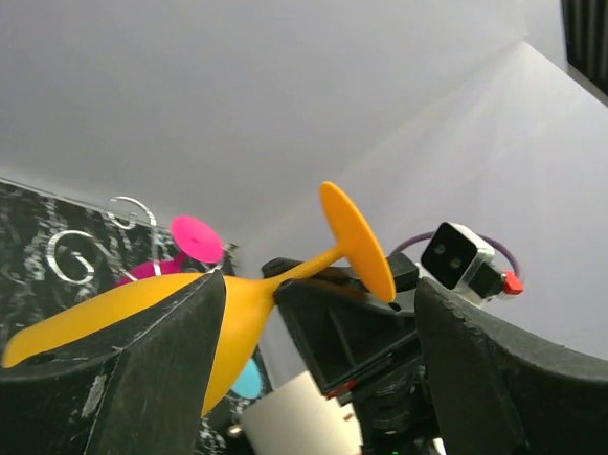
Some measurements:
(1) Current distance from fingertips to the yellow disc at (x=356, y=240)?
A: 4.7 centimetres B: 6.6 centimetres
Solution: B
